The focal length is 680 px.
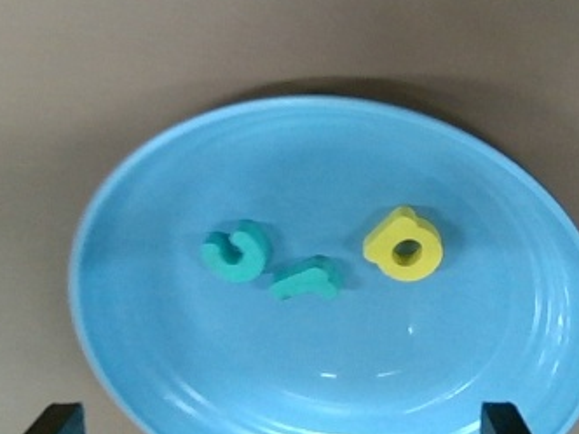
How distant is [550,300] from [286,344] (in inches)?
4.09

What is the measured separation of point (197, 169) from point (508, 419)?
13.7cm

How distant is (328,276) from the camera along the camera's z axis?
0.250m

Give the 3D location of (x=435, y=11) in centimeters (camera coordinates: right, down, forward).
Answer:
(4.5, -6.4, 20.3)

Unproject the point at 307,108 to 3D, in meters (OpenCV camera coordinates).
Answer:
(0.006, -0.034, 0.211)

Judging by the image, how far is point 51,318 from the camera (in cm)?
30.3

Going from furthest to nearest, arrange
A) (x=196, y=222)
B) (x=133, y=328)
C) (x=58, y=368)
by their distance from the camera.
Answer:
(x=58, y=368)
(x=133, y=328)
(x=196, y=222)

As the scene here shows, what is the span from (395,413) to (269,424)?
0.054 metres

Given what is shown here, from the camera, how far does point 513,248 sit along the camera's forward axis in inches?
9.13

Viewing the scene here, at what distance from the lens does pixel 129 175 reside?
234 millimetres

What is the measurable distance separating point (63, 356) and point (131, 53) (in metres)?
0.154

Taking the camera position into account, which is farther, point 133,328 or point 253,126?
point 133,328

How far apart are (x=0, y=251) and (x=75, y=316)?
0.168 feet

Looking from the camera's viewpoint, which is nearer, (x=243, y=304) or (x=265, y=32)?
(x=265, y=32)

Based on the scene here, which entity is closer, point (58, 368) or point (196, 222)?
point (196, 222)

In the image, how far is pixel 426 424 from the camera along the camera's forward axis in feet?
0.941

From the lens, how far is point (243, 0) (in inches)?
8.35

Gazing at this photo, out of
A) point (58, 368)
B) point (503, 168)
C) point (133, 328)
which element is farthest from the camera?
point (58, 368)

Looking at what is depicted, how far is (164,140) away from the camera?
0.222 metres

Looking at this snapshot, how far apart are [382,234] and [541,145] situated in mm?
62

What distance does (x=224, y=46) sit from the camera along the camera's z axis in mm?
221

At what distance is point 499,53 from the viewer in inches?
8.13

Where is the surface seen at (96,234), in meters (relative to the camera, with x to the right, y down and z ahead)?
(-0.069, 0.006, 0.249)
